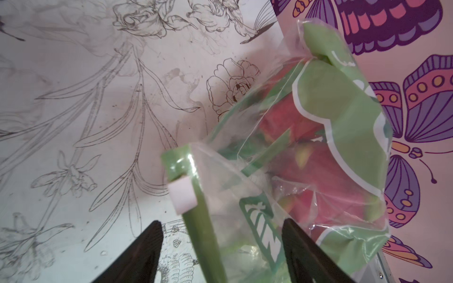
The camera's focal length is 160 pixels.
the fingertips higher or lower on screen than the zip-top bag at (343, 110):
lower
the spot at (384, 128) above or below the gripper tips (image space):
above
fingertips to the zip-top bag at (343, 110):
100 millimetres to the right, then 48 millimetres up, then 67 millimetres forward
